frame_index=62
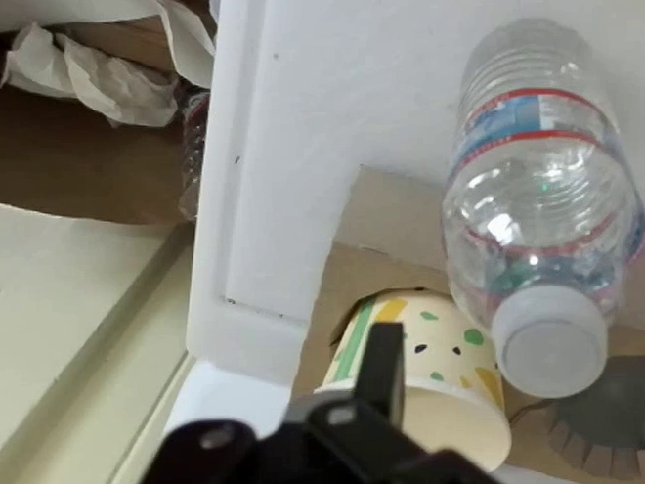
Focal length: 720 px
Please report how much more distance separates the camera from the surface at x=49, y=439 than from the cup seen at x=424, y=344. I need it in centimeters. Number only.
23.2
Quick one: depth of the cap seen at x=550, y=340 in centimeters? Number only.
16.4
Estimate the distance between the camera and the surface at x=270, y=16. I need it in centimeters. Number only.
34.3
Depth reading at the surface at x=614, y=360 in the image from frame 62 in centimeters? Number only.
31.8
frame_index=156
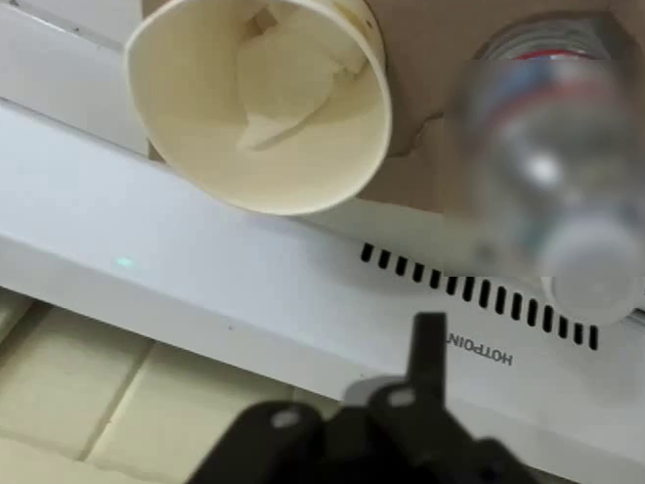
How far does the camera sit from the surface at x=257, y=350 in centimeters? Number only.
38.4
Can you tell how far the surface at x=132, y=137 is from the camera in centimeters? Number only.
40.5
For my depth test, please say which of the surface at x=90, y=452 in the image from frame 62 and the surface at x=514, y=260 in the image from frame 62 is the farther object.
surface at x=90, y=452 in the image from frame 62
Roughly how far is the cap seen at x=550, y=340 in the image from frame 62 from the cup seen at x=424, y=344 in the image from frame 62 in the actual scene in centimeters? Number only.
12.9
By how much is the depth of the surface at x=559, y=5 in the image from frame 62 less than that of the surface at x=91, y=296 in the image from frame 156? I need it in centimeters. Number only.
7.2
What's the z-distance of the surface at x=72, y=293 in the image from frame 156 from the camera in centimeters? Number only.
38.2
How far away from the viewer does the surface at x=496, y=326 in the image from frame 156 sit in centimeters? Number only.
41.3
